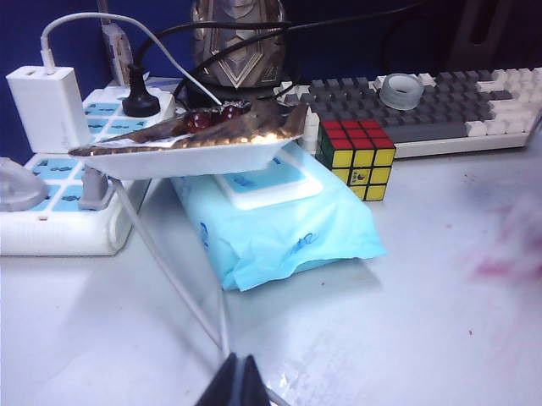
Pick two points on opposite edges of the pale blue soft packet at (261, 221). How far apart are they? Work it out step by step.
True size ≈ 11.5 cm
Edge pixels: (200, 240), (354, 193)
Size in the image = sqrt((354 - 200)^2 + (240 - 193)^2) = 161 px
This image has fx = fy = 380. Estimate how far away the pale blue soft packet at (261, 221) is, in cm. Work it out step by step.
Distance = focal length * true size / size in the image = 380 * 11.5 / 161 = 27.1 cm
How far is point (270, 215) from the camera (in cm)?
25.6
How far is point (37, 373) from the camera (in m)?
0.22
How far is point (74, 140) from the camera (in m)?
0.34
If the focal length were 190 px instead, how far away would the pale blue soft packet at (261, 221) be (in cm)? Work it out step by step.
Distance = focal length * true size / size in the image = 190 * 11.5 / 161 = 13.6 cm
